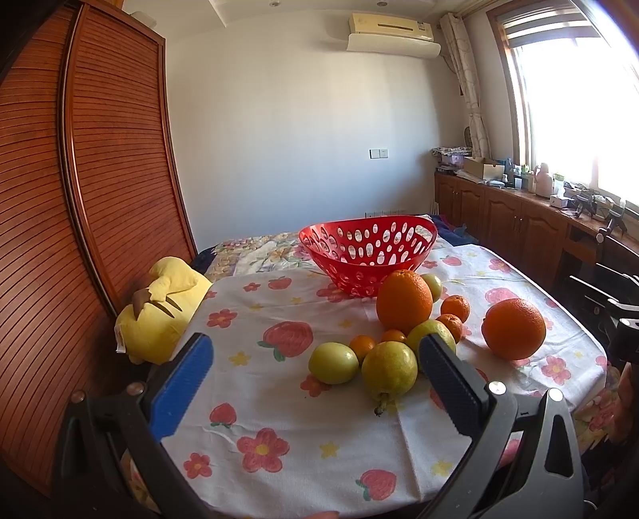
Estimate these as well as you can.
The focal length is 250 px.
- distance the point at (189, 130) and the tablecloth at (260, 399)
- About 2326 mm, straight-line.
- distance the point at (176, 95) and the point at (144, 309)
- About 2177 mm, straight-line.
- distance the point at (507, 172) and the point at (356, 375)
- About 2014 mm, straight-line.
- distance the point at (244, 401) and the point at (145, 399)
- About 228 mm, straight-line.
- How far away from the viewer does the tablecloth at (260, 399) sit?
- Depth: 251 mm.
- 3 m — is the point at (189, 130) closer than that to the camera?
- Yep.
